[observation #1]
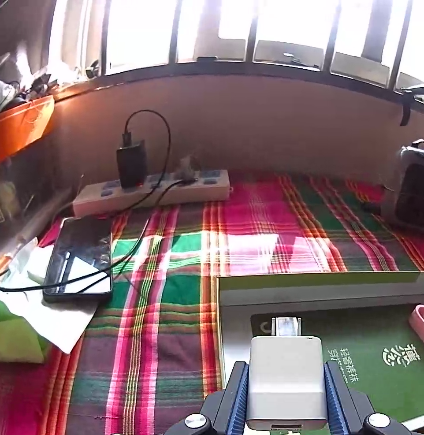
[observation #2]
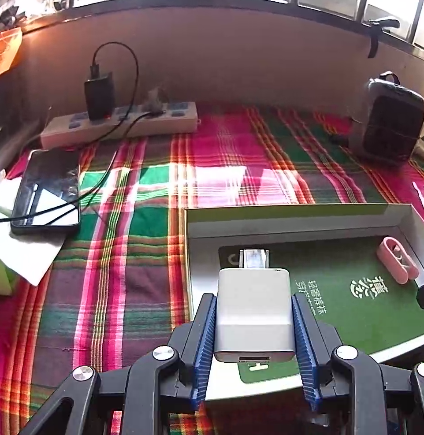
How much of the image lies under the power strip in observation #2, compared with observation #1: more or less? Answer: more
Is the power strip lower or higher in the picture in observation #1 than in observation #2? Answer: lower
